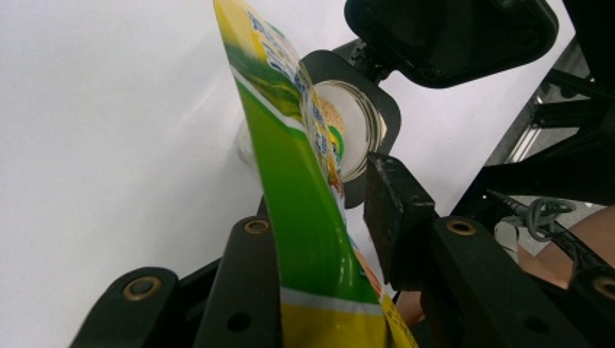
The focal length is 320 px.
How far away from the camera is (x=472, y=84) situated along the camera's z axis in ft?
1.05

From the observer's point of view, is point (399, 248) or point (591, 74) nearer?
point (399, 248)

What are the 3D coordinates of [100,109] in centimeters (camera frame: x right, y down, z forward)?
(-13.3, -4.2, 20.1)

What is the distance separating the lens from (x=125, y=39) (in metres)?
0.20

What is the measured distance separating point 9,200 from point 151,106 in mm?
99

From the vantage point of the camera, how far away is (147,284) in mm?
61

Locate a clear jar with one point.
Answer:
[351,126]

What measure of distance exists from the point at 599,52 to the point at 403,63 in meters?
1.42

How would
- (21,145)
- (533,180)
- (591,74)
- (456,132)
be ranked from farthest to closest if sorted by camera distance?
1. (591,74)
2. (533,180)
3. (456,132)
4. (21,145)

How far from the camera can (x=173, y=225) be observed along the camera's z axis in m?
0.23

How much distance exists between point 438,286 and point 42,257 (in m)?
0.24

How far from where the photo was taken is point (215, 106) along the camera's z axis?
8.96 inches

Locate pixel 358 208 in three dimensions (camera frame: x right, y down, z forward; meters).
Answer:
(0.046, 0.031, 0.285)

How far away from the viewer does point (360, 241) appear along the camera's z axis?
0.947 feet

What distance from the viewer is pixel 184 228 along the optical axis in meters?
0.23

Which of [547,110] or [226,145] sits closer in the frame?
[226,145]

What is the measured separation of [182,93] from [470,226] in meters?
0.20

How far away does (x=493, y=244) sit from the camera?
2.71 inches
